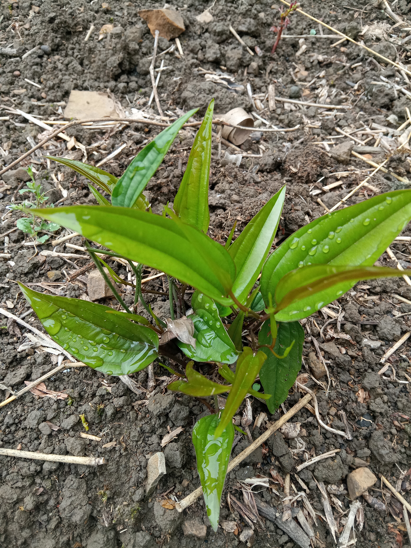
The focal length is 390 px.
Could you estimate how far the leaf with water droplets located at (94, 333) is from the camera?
22.0 centimetres
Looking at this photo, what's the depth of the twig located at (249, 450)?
24.0 centimetres
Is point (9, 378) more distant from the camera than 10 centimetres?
yes
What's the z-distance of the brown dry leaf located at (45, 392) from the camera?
26.4 centimetres
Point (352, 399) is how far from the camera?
26.8 centimetres
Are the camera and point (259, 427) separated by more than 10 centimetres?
yes
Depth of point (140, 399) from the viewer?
25.9 centimetres
